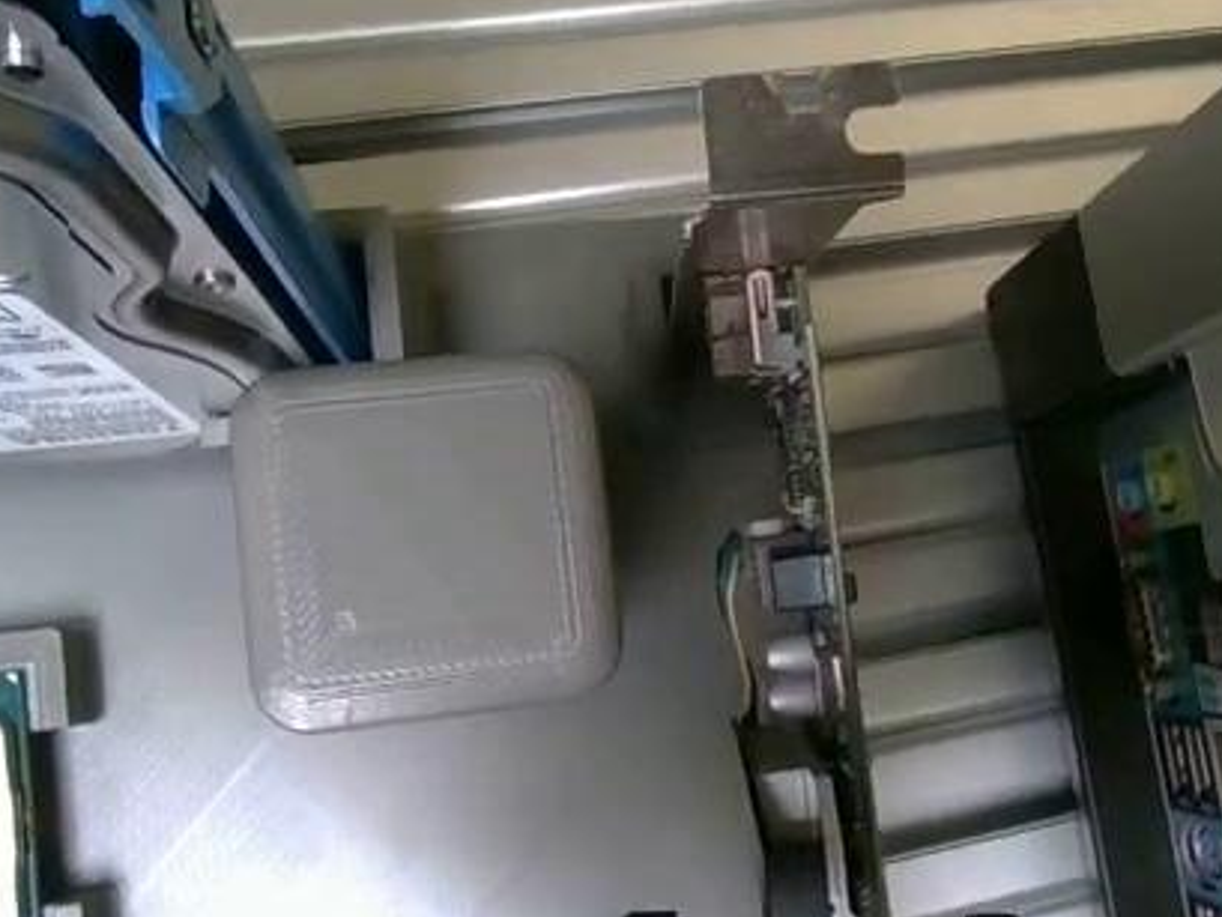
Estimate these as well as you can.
- Quick check: width of the grey square block? Measure in mm. Roughly is fine.
- That'd be about 28mm.
- distance from camera to the grey square block? Measure in mm. Roughly is fine.
- Somewhere near 91mm.
